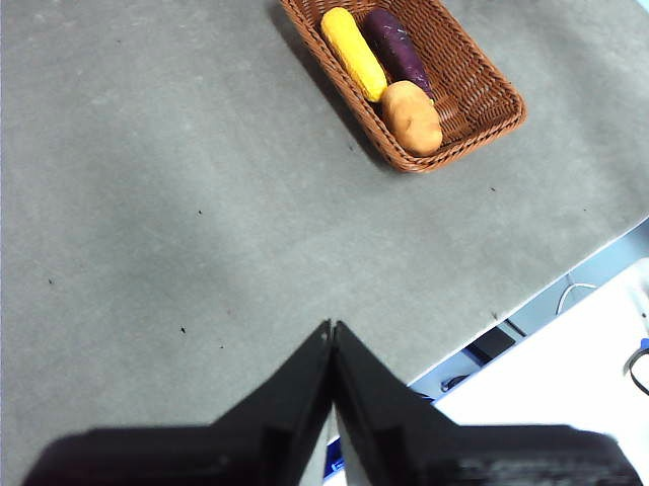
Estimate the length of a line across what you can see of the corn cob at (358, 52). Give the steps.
Physical size ≈ 3.5 cm
Edge pixels: (342, 62), (368, 47)
Size in pixels = √((368 − 342)² + (62 − 47)²) = 30 px
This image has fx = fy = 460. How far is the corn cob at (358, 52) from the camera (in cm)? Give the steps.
Depth = focal length × physical size / size in pixels = 460 × 3.5 / 30 = 53.7 cm
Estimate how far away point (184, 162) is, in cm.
48.5
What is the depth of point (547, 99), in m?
0.64
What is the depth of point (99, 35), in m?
0.53
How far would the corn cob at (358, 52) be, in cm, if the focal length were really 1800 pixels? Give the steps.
Depth = focal length × physical size / size in pixels = 1800 × 3.5 / 30 = 210.0 cm
